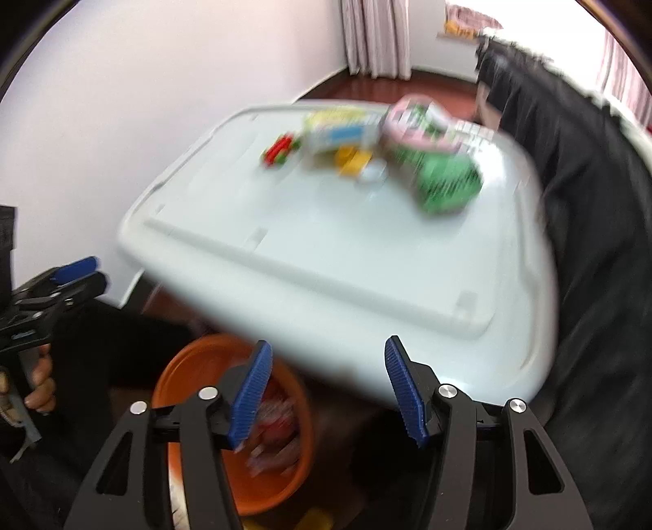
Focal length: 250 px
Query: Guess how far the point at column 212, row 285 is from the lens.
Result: 0.239 m from the camera.
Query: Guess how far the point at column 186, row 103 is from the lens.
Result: 0.562 m from the camera.
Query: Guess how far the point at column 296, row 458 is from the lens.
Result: 0.344 m from the camera.
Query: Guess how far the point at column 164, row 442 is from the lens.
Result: 0.059 m from the camera.
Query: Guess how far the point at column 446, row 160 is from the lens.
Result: 0.224 m from the camera.
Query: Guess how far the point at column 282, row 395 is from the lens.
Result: 0.394 m from the camera.
